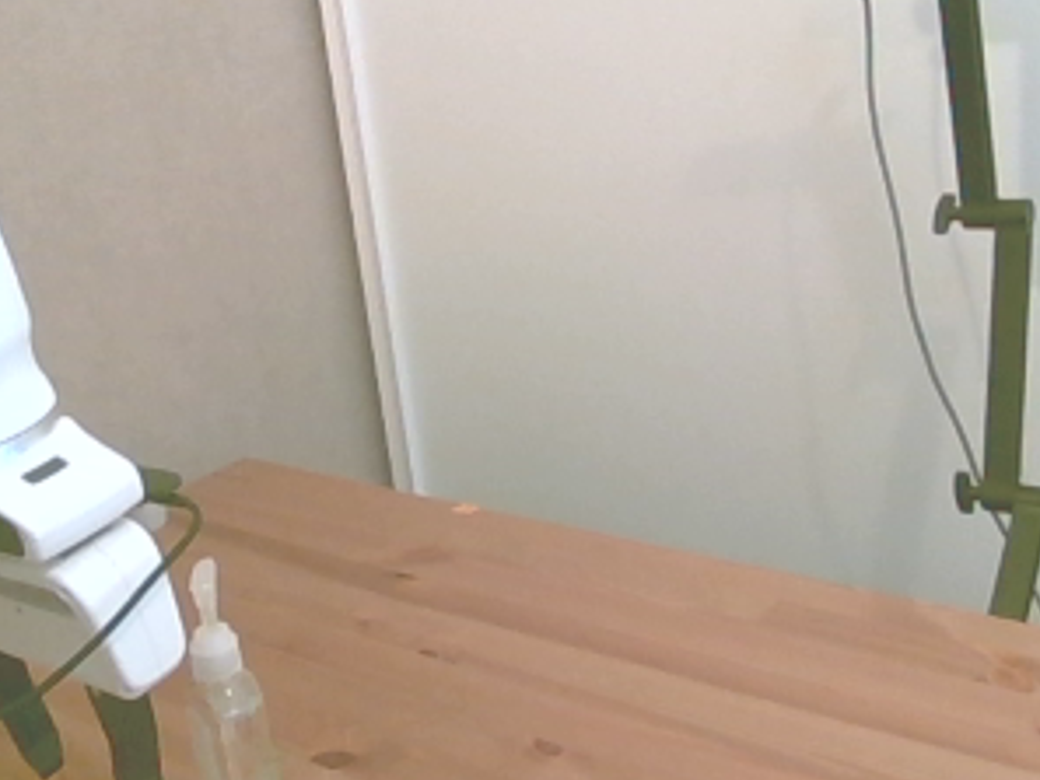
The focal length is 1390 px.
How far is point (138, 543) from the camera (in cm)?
64.6
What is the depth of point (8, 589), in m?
0.68
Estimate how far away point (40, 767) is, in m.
0.76
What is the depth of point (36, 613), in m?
0.67
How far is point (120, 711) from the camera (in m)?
0.68
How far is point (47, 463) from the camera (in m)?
0.65
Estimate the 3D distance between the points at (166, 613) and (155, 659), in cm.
2.1
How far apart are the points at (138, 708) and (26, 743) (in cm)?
10.7
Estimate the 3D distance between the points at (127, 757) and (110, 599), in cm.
11.2
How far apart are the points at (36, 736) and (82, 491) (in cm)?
20.7
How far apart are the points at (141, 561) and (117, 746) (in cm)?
11.0
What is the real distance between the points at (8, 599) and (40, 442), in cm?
8.7
